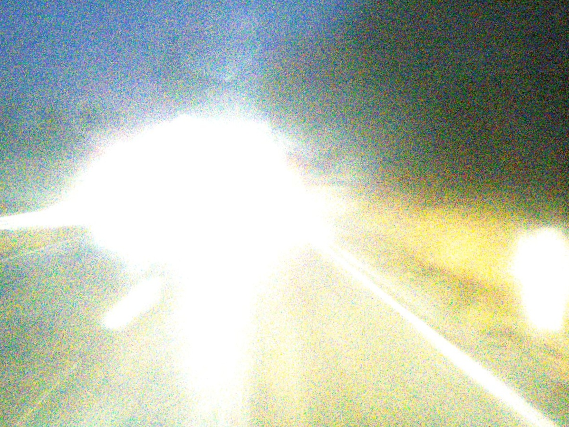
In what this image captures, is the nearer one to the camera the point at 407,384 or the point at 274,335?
the point at 407,384

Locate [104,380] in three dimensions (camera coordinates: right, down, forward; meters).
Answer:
(-1.46, 1.29, 6.29)

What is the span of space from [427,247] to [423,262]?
6.11 feet

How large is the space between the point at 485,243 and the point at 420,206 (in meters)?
9.10

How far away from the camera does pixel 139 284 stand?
35.4 ft

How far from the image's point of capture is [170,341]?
24.9 feet

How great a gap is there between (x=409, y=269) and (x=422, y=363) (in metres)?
5.58

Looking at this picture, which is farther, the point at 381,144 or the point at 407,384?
the point at 381,144

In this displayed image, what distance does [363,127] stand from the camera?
1929 inches

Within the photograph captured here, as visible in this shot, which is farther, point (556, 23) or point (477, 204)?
point (556, 23)

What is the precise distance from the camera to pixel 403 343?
310 inches

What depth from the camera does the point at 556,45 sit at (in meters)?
21.9

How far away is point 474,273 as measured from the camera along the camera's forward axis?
40.8ft

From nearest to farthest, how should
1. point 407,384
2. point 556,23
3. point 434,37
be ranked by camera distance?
point 407,384
point 556,23
point 434,37

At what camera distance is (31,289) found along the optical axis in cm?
1121

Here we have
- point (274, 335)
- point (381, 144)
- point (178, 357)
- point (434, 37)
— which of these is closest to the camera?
point (178, 357)

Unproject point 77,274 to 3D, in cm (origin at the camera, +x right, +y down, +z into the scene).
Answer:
(-358, 100, 1331)

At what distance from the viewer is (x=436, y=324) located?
28.3 ft

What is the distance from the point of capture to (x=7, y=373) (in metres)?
6.29

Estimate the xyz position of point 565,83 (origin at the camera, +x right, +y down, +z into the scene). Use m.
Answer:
(6.58, -2.90, 17.97)

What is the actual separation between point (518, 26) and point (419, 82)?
11.7 m

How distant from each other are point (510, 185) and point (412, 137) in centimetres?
1594

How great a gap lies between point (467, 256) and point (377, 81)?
1016 inches
